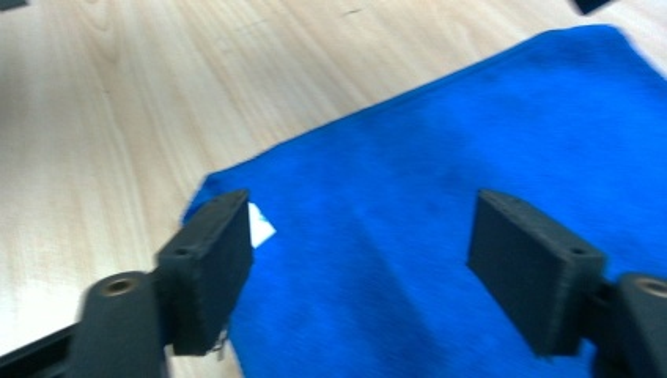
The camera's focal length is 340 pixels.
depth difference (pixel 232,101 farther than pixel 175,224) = 4.3 centimetres
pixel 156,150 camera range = 19.6 centimetres
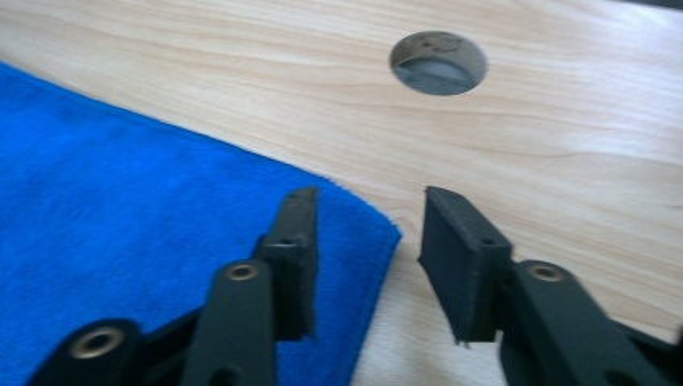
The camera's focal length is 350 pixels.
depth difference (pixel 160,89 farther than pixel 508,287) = 10.9 centimetres
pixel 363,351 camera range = 11.4 centimetres
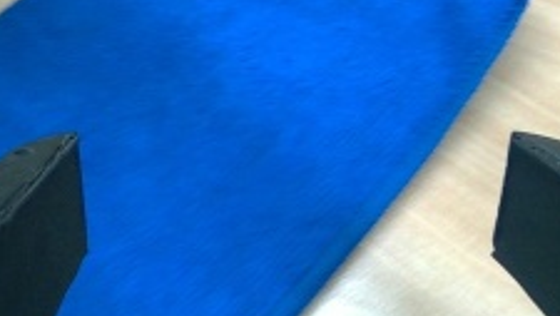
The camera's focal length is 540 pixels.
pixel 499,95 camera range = 17.9 centimetres
